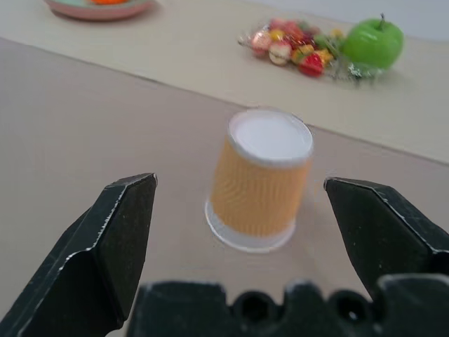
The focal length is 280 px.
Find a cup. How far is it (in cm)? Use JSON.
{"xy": [253, 203], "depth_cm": 17.7}
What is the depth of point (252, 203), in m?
0.178
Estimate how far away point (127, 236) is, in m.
0.070
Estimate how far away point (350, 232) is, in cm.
8.6
